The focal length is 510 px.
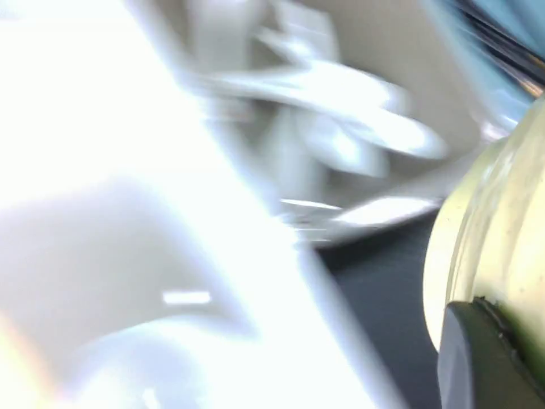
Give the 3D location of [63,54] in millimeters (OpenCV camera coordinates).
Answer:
(-170, -122, 432)

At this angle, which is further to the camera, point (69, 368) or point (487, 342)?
point (69, 368)

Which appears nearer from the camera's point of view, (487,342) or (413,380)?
(487,342)

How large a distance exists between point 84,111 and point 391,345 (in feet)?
1.022

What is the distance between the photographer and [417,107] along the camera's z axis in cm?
45.4

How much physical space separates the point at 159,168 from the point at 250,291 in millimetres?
123

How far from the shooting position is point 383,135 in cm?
43.3

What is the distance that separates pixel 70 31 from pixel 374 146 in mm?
271

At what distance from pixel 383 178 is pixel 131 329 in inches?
9.31

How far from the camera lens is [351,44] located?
0.484 m

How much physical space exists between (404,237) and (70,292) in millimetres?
269

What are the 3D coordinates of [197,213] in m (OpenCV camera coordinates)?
(-0.060, 0.007, 0.418)

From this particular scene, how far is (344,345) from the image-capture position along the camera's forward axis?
1.328 feet

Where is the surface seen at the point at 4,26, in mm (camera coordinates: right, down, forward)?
(-214, -143, 427)

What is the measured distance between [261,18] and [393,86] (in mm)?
135

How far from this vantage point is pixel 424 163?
0.438 m

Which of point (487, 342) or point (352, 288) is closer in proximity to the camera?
point (487, 342)

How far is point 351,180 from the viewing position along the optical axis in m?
0.441

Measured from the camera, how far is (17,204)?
39.2 centimetres

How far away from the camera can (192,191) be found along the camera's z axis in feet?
1.385

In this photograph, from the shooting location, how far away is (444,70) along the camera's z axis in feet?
1.399
